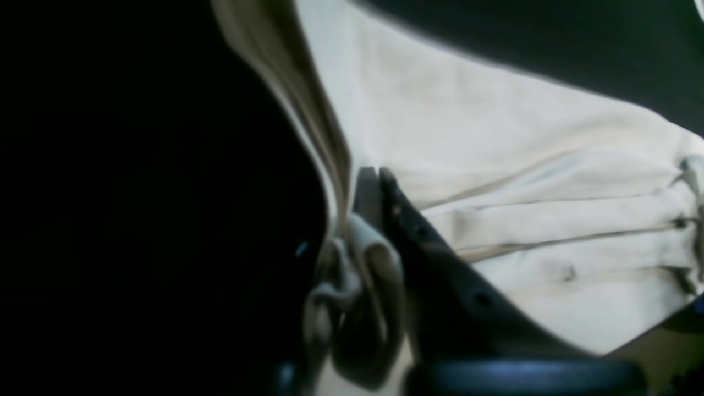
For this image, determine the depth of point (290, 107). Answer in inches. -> 4.8 in.
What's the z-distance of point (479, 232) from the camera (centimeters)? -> 17.0 cm.
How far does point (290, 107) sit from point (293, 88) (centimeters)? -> 0.8 cm.
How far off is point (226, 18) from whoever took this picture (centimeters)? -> 11.2 cm.
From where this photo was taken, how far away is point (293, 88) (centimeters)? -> 12.2 cm.
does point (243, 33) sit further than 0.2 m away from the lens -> No.
